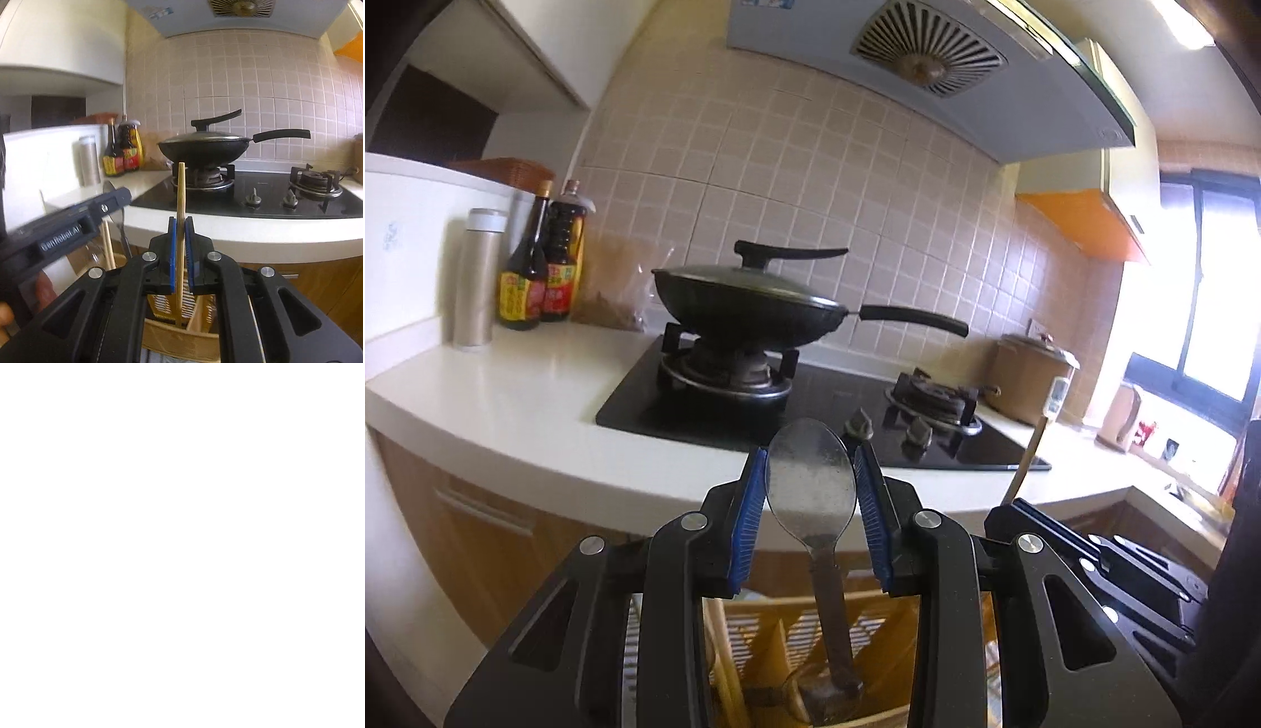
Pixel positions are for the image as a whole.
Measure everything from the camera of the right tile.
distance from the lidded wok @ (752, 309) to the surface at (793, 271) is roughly 0.42 metres
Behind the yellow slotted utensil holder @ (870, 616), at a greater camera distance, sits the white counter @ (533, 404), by 0.11 metres.
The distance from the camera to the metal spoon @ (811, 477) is 0.12 metres.
